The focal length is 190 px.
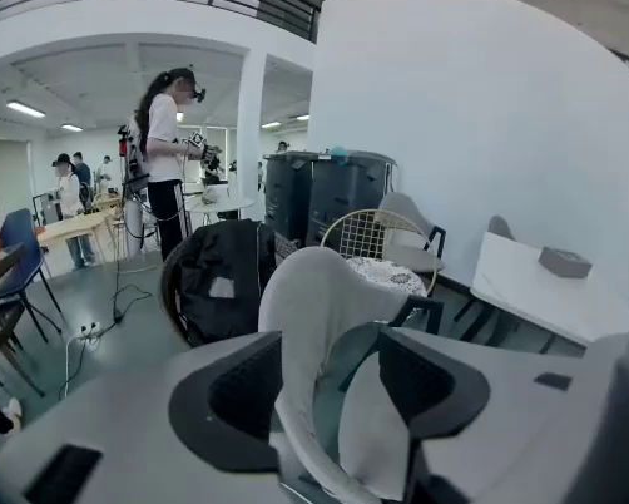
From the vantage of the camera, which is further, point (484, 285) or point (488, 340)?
point (488, 340)

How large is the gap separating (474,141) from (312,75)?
263.9cm

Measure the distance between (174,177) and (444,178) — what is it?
196.2 centimetres

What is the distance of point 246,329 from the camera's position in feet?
1.960

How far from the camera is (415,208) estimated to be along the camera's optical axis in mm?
1294

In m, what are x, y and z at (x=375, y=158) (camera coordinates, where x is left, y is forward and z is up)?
(-0.430, 1.208, 0.666)

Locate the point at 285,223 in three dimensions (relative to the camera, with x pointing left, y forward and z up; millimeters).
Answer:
(324, 2041, 305)

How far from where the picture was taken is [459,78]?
0.907 metres

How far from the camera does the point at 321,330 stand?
37.9 cm

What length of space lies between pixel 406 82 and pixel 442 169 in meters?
0.946

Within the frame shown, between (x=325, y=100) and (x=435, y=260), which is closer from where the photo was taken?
(x=435, y=260)

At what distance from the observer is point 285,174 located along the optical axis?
1.861 m

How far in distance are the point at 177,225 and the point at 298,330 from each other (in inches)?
43.31

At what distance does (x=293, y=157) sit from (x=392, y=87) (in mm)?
1253

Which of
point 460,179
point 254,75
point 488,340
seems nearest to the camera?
point 488,340

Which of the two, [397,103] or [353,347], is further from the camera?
[397,103]

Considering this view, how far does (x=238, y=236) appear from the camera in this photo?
2.584 ft

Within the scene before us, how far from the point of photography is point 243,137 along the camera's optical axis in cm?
207.4

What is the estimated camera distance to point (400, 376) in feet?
0.286

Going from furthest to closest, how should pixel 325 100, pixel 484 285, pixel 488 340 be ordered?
1. pixel 325 100
2. pixel 488 340
3. pixel 484 285

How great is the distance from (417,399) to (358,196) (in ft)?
4.402

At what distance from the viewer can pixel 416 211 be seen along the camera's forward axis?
1.290 metres

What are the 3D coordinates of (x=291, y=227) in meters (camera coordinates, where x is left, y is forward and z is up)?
(0.252, 2.026, 0.262)
